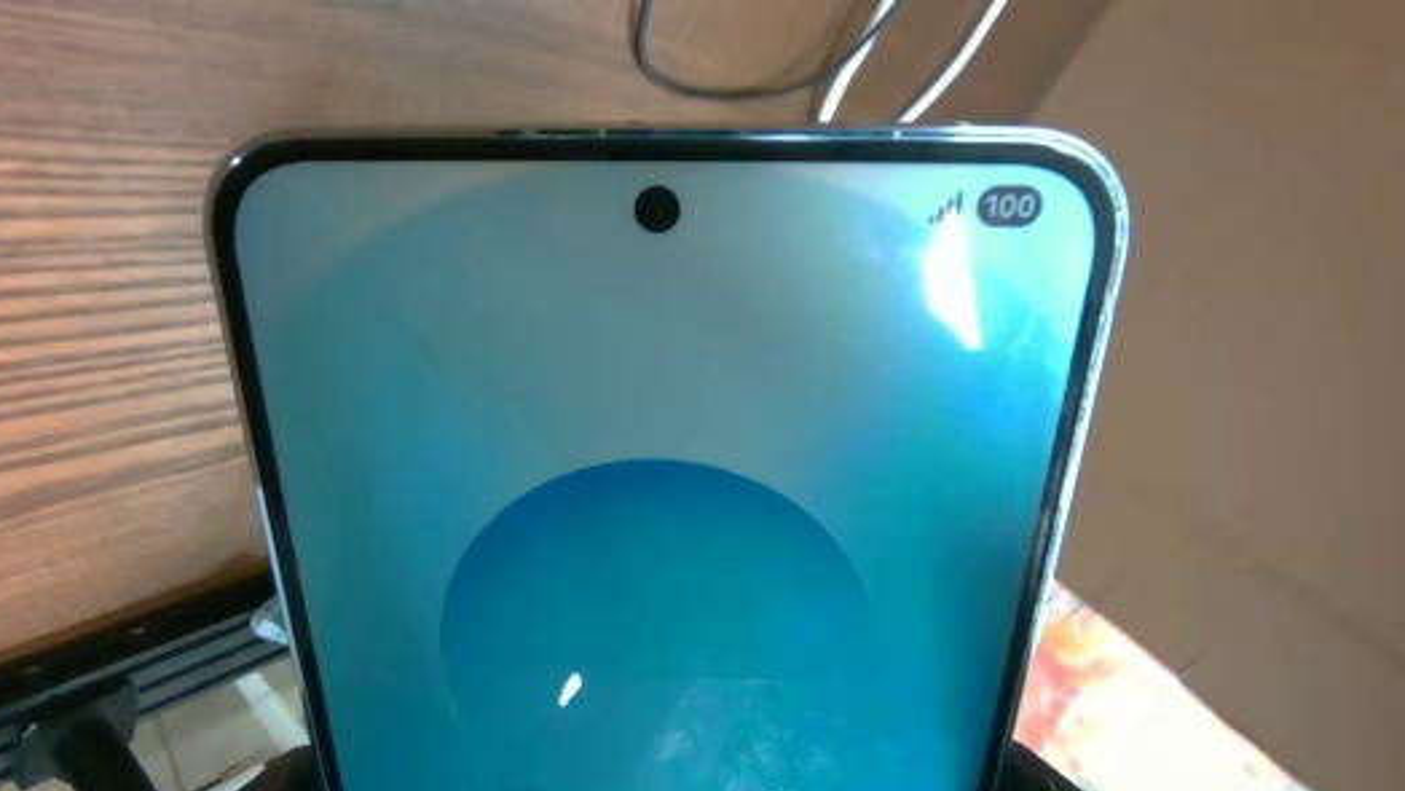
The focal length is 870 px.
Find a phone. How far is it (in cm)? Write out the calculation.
Location: (663, 371)
Edge pixels: (272, 546), (1055, 546)
Apparent span = 1055 - 272 = 783 px
Physical span ≈ 7.0 cm
Distance from the camera = focal length * physical span / apparent span = 870 * 7.0 / 783 = 7.8 cm
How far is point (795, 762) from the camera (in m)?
0.087
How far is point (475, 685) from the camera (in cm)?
8.4
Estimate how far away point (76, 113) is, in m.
0.223
